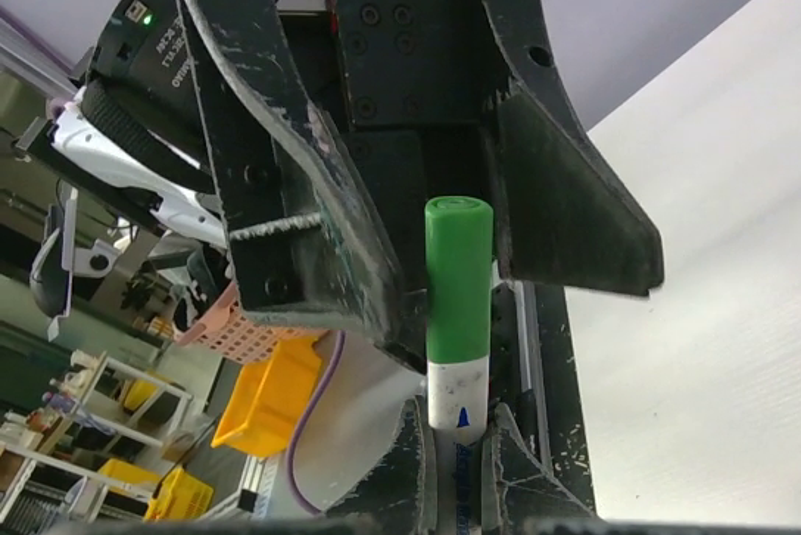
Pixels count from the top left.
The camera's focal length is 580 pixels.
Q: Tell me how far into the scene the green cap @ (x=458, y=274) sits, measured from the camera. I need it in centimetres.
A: 10.2
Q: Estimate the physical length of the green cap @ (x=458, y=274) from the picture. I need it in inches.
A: 1.2
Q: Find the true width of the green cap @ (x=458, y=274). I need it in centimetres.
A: 1.1
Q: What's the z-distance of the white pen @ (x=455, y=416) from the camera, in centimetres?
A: 11.7
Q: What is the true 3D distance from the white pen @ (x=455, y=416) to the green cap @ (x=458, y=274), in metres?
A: 0.031
